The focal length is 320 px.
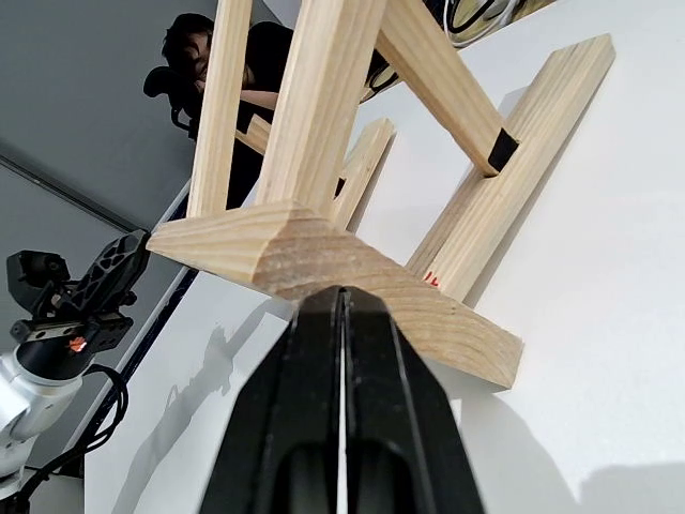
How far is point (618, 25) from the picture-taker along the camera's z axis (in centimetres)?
22.0

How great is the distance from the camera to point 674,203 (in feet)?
0.479

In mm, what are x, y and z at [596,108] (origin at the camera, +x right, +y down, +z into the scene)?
(158, -104, 201)

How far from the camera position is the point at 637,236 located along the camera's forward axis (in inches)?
5.95

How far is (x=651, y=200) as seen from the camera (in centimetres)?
15.4

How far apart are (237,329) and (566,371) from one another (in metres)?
0.362

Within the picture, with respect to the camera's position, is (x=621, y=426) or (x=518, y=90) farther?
(x=518, y=90)

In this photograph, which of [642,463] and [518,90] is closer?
[642,463]

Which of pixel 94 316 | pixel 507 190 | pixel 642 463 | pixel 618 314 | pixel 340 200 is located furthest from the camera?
pixel 340 200

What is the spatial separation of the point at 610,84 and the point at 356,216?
0.217 m

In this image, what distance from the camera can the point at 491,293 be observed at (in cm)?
18.9

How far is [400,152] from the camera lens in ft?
1.137

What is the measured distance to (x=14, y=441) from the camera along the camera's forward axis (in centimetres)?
26.1

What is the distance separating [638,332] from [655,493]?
0.059 metres

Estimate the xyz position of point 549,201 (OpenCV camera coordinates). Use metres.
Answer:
(0.122, -0.044, 0.192)

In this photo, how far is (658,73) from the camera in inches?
7.16

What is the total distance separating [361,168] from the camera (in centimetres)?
34.3

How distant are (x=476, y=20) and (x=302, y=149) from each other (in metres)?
0.409

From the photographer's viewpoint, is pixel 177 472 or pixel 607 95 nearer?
pixel 607 95

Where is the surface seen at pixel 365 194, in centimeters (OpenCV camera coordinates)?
(2.6, -9.0, 35.7)

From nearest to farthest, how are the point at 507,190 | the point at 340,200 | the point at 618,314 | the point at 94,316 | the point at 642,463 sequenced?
the point at 642,463 < the point at 618,314 < the point at 507,190 < the point at 94,316 < the point at 340,200

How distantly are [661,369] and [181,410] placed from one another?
455 mm

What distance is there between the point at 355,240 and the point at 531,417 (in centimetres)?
11.5
